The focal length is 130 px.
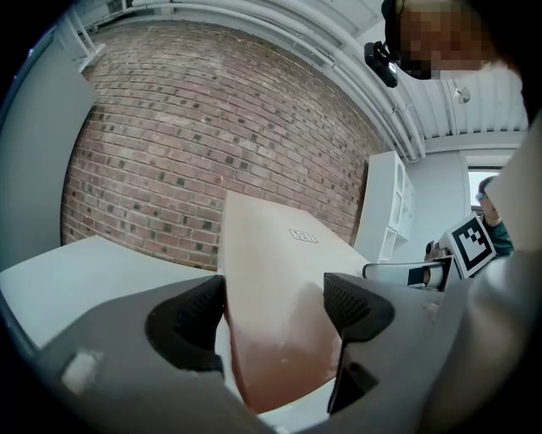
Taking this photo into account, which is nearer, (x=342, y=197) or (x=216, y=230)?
(x=216, y=230)

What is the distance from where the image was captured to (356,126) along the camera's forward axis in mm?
999

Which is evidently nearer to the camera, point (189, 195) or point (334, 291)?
point (334, 291)

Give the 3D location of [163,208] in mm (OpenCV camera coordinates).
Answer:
(-525, -27, 499)

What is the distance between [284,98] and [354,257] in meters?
0.98

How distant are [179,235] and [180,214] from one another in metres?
0.10

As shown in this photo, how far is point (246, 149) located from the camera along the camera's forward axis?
0.63 meters

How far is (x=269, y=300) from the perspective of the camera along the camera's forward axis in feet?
0.28

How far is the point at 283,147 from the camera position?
0.71 meters

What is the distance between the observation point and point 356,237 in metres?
0.98

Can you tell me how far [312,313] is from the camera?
86mm

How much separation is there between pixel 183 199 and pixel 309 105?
104.6 cm

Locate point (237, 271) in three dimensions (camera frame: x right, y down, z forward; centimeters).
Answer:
(-2.9, 4.8, 9.9)

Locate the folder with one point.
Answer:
(279, 280)

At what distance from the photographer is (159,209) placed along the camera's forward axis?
19.38 inches

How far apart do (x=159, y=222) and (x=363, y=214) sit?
1.43 meters

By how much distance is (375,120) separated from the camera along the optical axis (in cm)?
119.7

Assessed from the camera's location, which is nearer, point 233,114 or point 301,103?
point 233,114
